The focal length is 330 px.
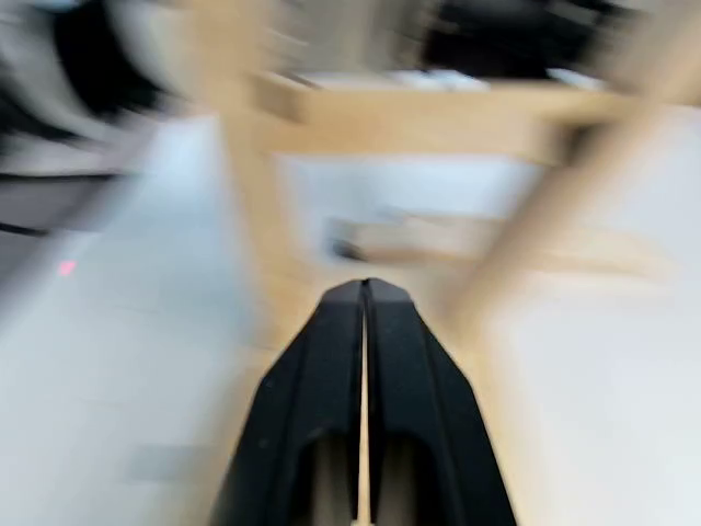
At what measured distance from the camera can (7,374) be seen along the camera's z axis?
0.547 ft

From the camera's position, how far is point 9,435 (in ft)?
0.482

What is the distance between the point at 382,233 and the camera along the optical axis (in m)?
0.241
